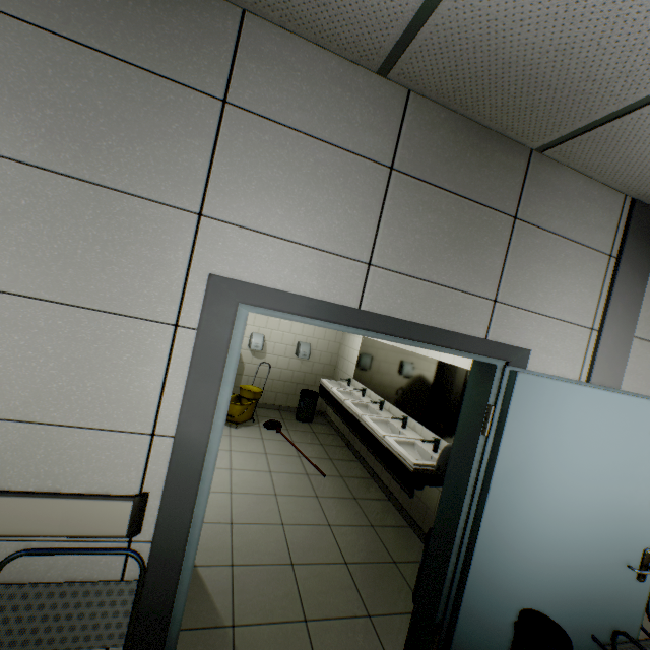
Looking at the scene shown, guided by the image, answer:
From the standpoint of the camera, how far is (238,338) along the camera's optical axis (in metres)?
1.49

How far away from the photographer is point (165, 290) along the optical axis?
138 centimetres

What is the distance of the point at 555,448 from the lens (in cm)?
194

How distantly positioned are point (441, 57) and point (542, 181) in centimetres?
99

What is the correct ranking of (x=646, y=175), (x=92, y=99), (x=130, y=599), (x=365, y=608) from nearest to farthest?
(x=92, y=99) → (x=130, y=599) → (x=646, y=175) → (x=365, y=608)

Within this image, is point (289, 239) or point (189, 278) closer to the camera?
point (189, 278)

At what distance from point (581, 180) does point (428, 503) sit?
323 cm

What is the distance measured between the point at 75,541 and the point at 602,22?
2.79 metres

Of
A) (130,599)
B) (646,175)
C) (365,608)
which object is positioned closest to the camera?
(130,599)

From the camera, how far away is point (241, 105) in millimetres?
1401

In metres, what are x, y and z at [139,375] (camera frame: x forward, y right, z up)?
(1.39, -0.79, -0.21)

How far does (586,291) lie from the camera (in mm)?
2078

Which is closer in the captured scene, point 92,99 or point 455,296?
point 92,99

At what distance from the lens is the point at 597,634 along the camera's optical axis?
2127 mm

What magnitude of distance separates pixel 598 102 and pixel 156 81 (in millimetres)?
1870

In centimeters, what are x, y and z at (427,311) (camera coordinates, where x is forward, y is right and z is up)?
(176, 55, 7)

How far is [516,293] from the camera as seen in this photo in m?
1.92

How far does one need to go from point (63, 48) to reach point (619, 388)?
3455 mm

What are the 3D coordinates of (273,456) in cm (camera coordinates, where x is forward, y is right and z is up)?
(463, -73, -187)

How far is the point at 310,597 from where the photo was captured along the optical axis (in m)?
2.48

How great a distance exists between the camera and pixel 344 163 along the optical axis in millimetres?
1554

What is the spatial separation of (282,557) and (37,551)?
204 cm

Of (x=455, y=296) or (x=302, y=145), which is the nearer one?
(x=302, y=145)
